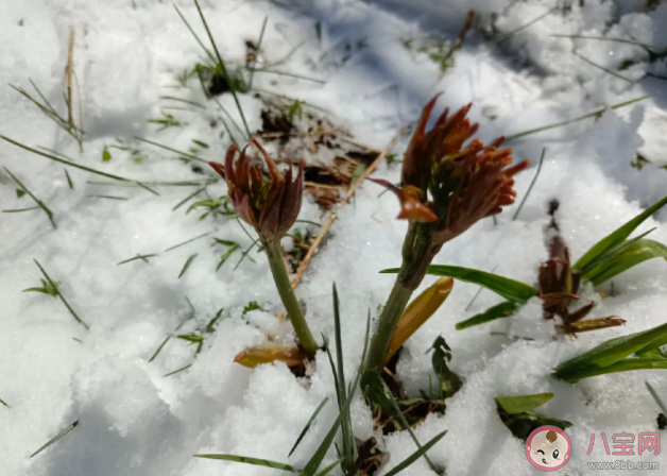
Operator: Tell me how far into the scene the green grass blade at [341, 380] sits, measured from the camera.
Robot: 239 millimeters
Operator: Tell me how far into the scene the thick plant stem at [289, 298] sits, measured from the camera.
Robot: 264 millimeters
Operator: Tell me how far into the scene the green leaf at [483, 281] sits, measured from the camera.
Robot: 279 millimeters
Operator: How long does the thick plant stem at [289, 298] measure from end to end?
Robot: 57 millimeters
